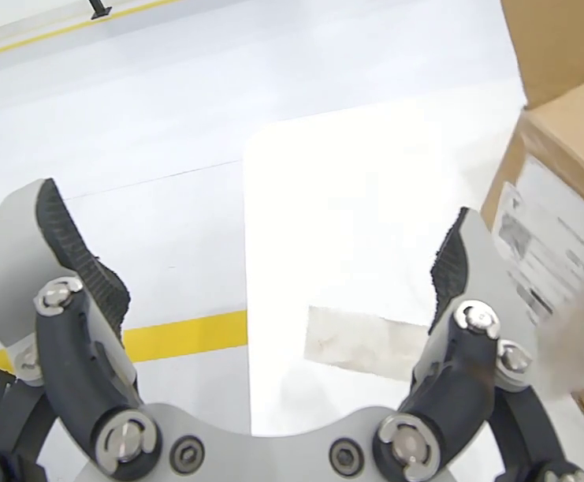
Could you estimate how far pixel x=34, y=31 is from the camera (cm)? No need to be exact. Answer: About 239 centimetres.
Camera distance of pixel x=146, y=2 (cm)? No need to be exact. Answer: About 236 centimetres.
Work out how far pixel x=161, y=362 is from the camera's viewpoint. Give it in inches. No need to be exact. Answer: About 40 inches.
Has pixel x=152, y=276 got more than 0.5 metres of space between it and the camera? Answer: Yes.
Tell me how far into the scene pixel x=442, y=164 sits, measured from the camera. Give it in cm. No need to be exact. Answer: About 43 centimetres.
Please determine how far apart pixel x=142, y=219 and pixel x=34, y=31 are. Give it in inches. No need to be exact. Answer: About 89 inches.
